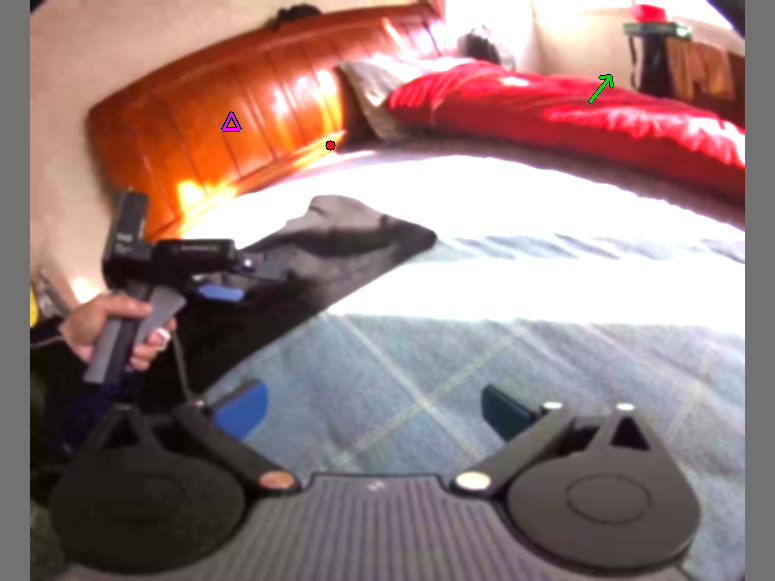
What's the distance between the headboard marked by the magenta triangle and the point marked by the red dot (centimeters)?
36.1
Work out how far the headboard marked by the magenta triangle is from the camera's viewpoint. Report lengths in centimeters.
85.7
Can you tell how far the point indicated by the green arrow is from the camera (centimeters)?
131.8
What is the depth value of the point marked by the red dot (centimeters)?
106.6
